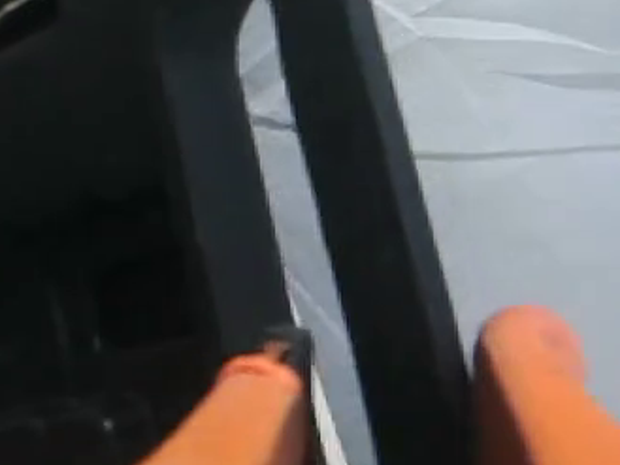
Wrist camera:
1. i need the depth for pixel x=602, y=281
around 438 mm
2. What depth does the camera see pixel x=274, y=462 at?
around 93 mm
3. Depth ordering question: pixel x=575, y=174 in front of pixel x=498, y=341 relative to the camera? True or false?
false
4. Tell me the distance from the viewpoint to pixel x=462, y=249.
around 487 mm
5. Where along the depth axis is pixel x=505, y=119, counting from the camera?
around 456 mm
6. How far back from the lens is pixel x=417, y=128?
around 492 mm
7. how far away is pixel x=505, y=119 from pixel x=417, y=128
around 55 mm
